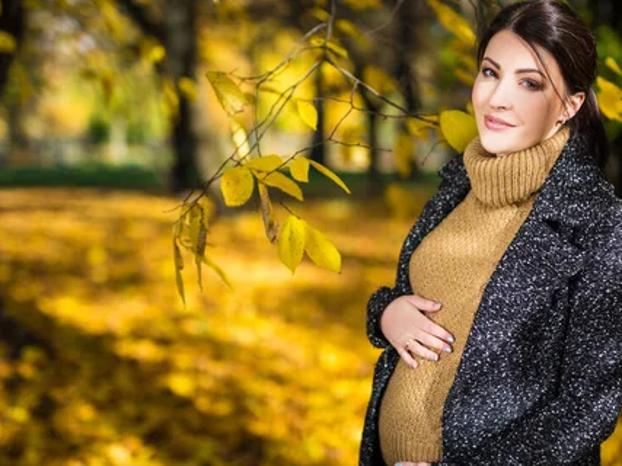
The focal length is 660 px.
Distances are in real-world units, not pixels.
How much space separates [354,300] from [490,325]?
190 inches

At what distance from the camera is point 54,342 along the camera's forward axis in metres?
4.52

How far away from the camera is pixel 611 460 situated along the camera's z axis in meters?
3.01

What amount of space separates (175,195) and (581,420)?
14.3 meters

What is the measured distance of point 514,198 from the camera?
4.12 feet

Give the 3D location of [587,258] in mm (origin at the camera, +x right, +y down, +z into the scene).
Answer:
(503, 46, 1163)

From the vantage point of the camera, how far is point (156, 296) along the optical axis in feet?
19.5

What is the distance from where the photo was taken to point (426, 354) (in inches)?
51.9

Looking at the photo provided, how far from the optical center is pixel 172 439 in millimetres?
3365

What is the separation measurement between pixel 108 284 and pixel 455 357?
17.8ft

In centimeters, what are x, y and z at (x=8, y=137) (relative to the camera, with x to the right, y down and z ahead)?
(-1615, -508, 3672)

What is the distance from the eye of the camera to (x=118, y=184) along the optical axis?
790 inches

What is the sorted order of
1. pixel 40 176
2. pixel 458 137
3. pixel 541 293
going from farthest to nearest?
pixel 40 176 → pixel 458 137 → pixel 541 293

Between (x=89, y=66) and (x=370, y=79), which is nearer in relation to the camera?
(x=370, y=79)

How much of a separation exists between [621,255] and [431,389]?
0.46 m

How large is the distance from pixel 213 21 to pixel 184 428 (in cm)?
1106

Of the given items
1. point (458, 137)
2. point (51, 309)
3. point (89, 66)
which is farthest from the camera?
point (51, 309)

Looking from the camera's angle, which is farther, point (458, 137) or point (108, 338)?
point (108, 338)

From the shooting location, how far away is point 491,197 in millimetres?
1277

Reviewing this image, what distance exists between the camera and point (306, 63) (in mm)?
2492

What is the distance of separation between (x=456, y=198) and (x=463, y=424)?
513 millimetres

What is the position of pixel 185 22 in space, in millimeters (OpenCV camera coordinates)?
(-1794, -3033, 9752)
